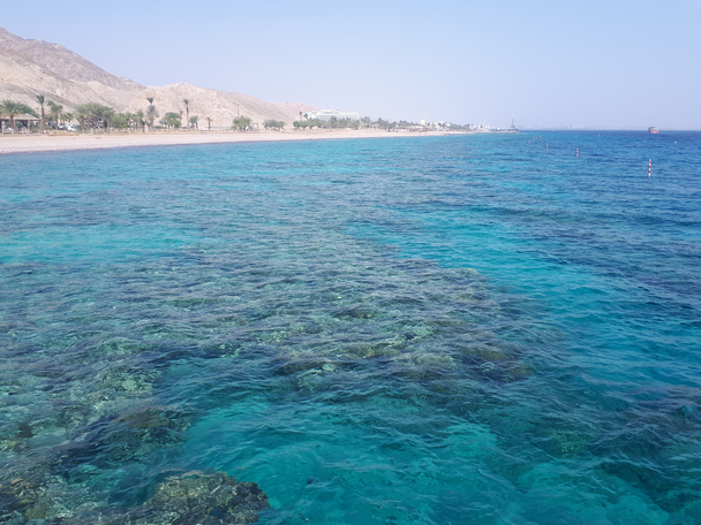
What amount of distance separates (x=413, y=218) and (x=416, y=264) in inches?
507

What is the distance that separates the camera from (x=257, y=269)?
790 inches

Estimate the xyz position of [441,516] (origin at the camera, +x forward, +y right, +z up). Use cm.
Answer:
(755, 141, -397)

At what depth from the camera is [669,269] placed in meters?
20.8

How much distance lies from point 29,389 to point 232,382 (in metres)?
4.39

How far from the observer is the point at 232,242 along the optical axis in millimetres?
25272

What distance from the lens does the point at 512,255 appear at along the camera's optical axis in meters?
23.7

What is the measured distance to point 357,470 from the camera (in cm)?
853

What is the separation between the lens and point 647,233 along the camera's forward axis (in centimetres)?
2825

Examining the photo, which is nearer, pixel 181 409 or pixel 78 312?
pixel 181 409

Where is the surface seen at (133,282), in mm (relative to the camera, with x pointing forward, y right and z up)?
(18474, -8323, -774)

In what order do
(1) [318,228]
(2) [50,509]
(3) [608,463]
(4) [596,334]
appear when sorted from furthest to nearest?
(1) [318,228], (4) [596,334], (3) [608,463], (2) [50,509]

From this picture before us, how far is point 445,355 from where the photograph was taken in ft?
41.0

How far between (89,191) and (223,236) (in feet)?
77.0

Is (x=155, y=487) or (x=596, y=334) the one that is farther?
(x=596, y=334)

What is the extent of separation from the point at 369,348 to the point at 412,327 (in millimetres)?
1915

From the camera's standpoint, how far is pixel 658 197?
42.5 m

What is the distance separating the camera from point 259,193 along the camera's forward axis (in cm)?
4551

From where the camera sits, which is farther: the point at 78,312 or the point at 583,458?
the point at 78,312

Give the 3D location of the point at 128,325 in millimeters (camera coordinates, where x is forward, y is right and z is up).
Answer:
(14220, -6545, -1854)

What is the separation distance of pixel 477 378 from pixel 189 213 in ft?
90.3

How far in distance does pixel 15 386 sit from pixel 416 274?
13978 mm

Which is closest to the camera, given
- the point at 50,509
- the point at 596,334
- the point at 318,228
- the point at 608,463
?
the point at 50,509
